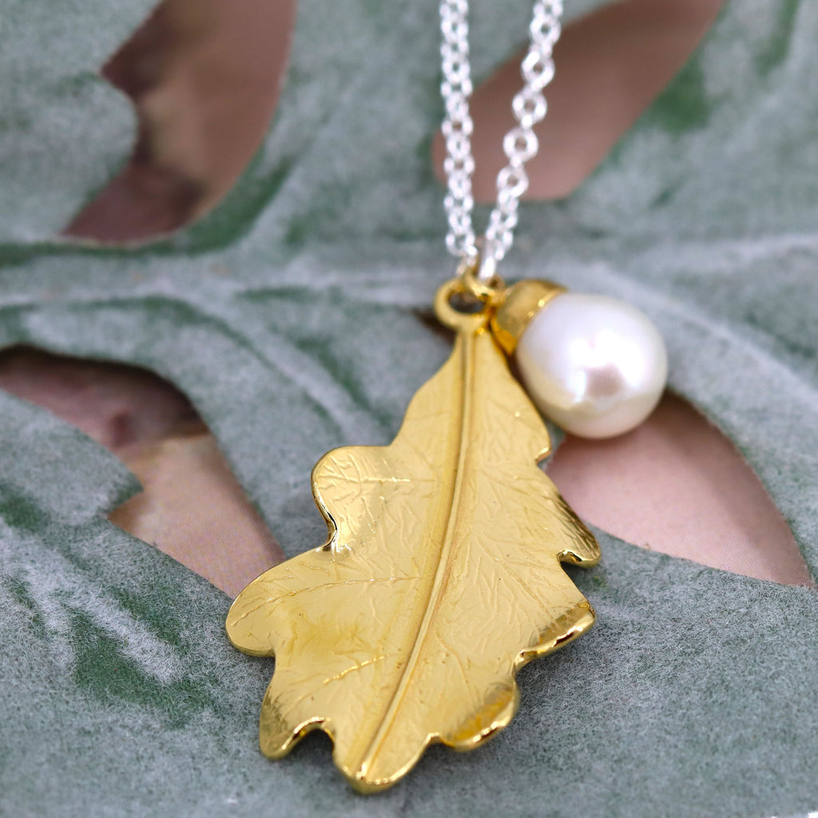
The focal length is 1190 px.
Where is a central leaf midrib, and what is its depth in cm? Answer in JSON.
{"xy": [442, 555], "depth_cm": 6.3}
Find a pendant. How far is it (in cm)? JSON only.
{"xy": [422, 573], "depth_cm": 6.2}
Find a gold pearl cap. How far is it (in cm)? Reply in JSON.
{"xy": [520, 309], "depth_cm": 7.4}
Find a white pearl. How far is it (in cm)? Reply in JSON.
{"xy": [592, 365], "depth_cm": 7.0}
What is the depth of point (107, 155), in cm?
7.7
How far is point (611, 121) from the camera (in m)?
0.09
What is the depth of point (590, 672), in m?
0.06
